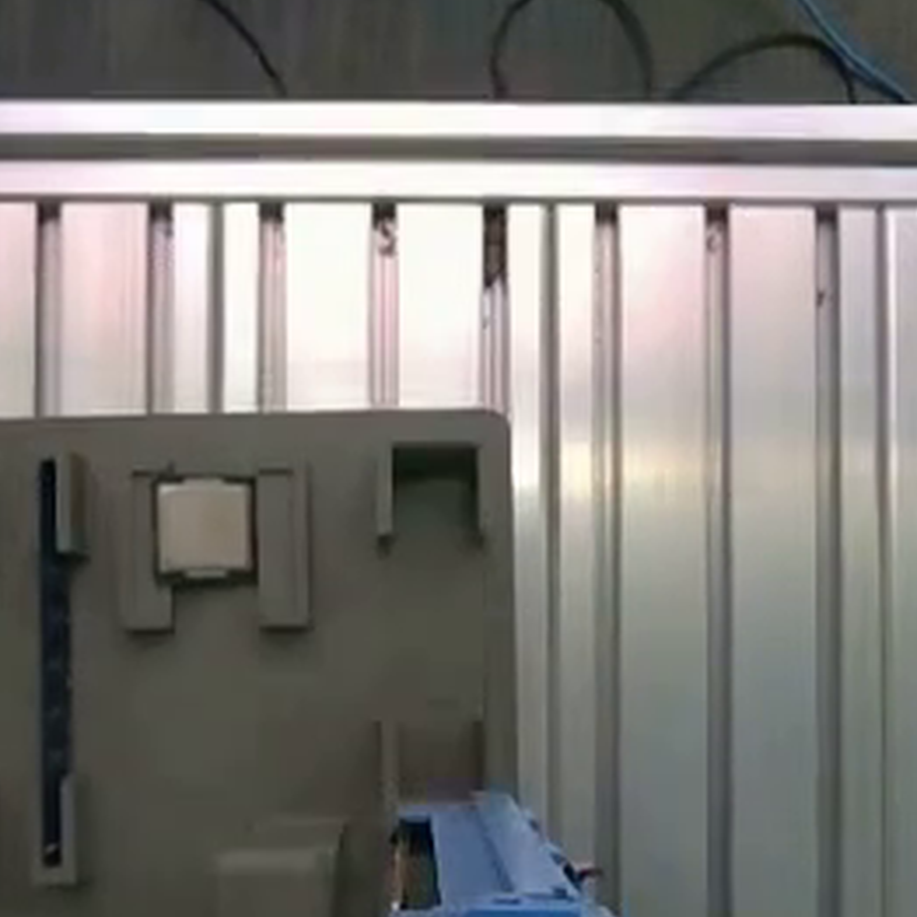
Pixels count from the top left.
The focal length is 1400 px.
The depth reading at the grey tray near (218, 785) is 48.4 cm.
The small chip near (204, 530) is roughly 3.2 cm across.
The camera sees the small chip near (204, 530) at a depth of 47.8 cm.
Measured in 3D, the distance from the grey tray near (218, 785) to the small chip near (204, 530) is 8.9 cm.
